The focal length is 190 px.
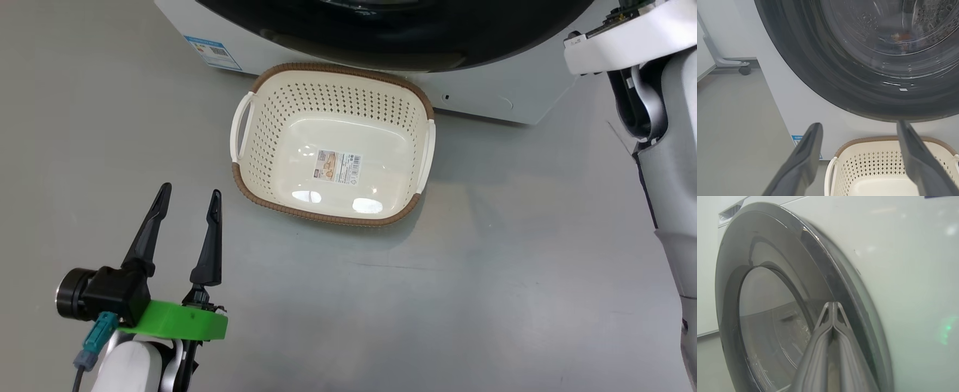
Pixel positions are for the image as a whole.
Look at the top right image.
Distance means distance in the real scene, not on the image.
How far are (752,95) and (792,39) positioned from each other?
668 millimetres

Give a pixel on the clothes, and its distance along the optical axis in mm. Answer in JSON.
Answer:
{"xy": [900, 37], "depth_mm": 335}

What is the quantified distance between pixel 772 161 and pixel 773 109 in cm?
25.2

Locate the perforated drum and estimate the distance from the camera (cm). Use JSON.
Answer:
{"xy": [949, 2], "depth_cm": 28.0}

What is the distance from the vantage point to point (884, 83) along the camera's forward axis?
0.351m

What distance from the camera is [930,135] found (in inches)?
17.02

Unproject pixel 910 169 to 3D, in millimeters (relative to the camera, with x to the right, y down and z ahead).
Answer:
(35, 31, 79)

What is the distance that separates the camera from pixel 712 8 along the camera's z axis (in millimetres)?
888

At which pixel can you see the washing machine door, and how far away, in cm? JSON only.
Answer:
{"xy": [801, 53], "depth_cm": 33.9}

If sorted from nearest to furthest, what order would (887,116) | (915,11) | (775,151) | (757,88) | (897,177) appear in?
(915,11)
(887,116)
(897,177)
(775,151)
(757,88)

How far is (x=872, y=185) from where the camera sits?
1.615ft

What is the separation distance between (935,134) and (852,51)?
28.1 cm

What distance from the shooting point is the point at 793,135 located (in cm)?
52.3

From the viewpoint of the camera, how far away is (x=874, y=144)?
46.2cm

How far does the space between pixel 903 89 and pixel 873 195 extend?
0.950 feet

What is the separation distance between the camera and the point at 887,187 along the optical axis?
0.478 metres

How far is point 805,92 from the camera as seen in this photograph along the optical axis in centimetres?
42.1

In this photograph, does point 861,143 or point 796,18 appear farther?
point 861,143

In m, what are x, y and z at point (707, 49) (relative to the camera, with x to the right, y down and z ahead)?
(-0.577, -0.232, 0.989)

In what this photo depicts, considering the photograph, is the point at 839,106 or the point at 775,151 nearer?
the point at 839,106
